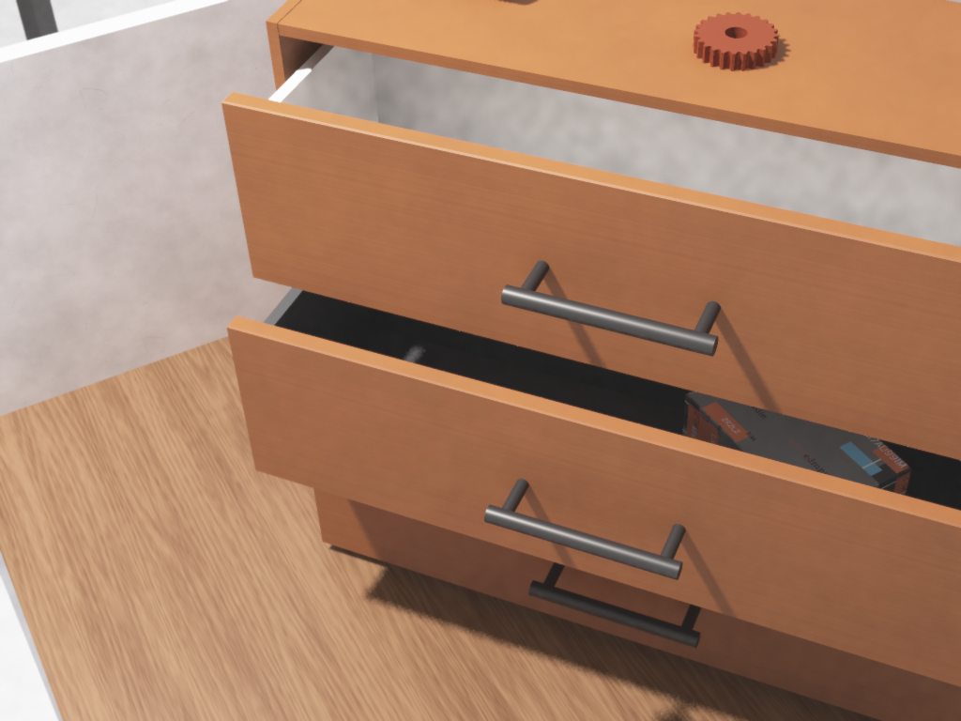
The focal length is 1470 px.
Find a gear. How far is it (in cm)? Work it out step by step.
Position in the image: (735, 41)
Edge pixels: (693, 38), (777, 44)
Apparent size = sqrt((777 - 693)^2 + (44 - 38)^2) = 84 px
Physical size ≈ 4.7 cm
Depth = focal length * physical size / apparent size = 1470 * 4.7 / 84 = 82.2 cm
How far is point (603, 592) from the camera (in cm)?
102.1
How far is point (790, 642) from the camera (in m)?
0.97
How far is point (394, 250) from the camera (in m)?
0.85
